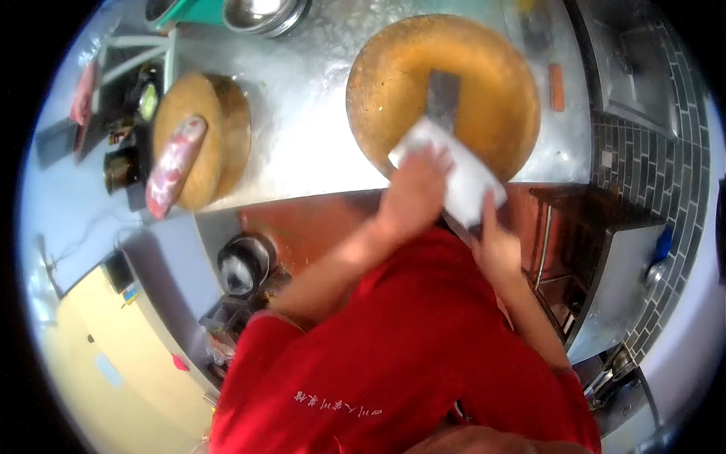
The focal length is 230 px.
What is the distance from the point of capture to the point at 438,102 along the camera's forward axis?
33.1cm

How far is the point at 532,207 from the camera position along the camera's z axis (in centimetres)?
129.1

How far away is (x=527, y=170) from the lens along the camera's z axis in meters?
0.438

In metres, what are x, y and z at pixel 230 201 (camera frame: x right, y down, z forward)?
(-0.447, -0.092, 0.592)

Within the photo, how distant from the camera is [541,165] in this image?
424 millimetres

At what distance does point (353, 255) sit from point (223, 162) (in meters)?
0.392

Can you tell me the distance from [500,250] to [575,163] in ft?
1.103

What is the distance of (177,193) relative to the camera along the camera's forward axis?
47.5 centimetres

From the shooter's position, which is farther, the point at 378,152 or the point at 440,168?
the point at 378,152

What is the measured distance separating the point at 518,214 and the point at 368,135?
53.81 inches

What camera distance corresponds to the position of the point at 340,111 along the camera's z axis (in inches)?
18.12

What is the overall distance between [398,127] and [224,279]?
1.570 m

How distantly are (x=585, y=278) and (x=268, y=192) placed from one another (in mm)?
1850

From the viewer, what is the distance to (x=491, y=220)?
1.217 ft

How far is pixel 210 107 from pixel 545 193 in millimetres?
1620

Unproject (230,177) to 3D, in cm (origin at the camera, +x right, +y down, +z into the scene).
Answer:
(-38.7, -14.3, 50.4)

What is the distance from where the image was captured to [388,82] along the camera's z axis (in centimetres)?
35.0

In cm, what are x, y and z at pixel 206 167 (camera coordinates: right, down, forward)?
(-42.6, -16.1, 44.4)

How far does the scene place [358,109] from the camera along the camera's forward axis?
1.241ft
